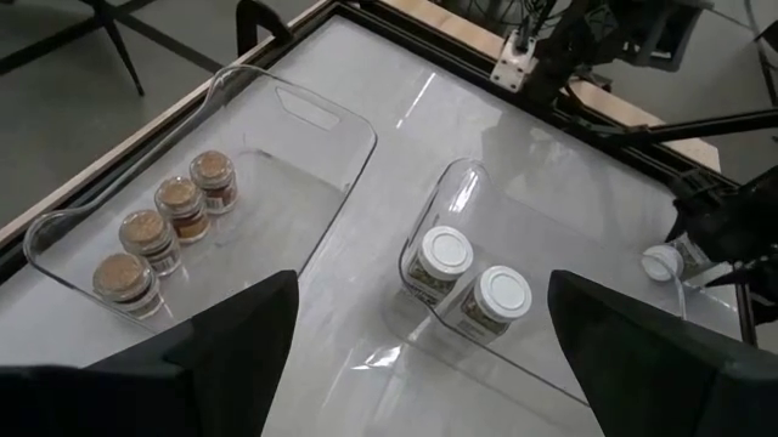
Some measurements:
The left-right offset of the cork-lidded spice jar at [179, 198] with respect to the end effector is 19.8 cm left.
From the fingertips, the distance to the white-lidded spice jar at [441, 261] comes to 21.1 cm.
The camera sees the cork-lidded spice jar at [179, 198] at a depth of 34.5 cm.
